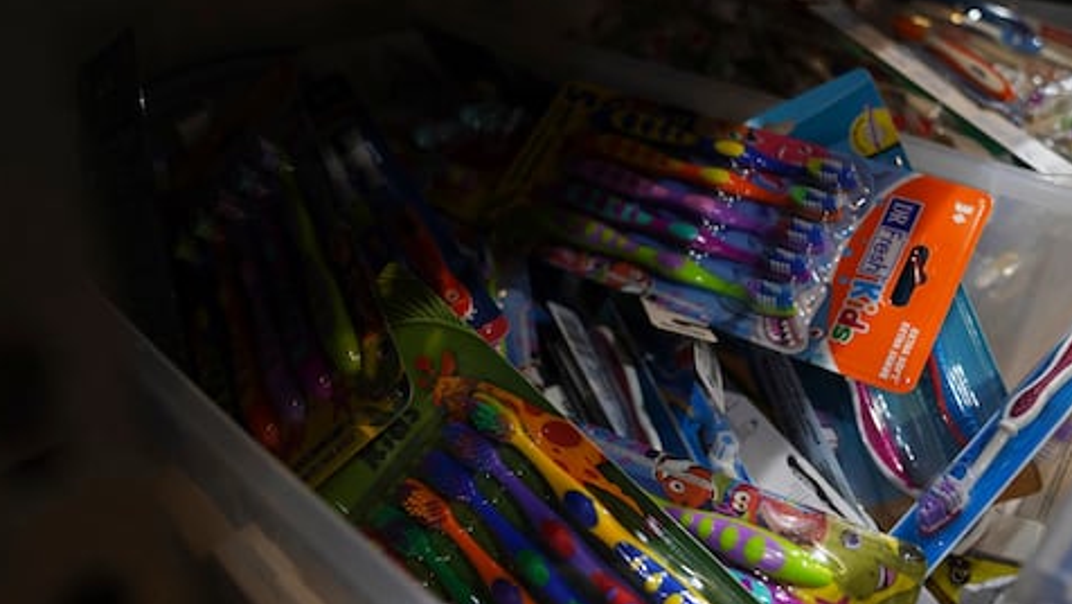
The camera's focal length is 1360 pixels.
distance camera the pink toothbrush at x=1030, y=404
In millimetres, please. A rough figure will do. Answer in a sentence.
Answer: From the lens, the pink toothbrush at x=1030, y=404 is about 562 mm away.
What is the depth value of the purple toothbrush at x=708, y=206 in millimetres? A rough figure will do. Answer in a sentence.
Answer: From where the picture was taken, the purple toothbrush at x=708, y=206 is about 646 mm away.
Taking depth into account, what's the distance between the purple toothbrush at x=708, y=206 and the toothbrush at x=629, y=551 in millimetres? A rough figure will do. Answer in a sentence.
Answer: From the purple toothbrush at x=708, y=206 to the toothbrush at x=629, y=551 it is 193 mm.
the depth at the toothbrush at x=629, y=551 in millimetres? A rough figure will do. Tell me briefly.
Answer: The toothbrush at x=629, y=551 sits 522 mm from the camera.
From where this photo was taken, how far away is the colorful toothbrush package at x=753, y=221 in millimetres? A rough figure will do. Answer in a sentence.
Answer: Seen from the camera, the colorful toothbrush package at x=753, y=221 lies at a depth of 638 mm.
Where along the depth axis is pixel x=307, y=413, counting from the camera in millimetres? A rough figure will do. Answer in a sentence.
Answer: The estimated depth of pixel x=307, y=413 from the camera is 575 mm.
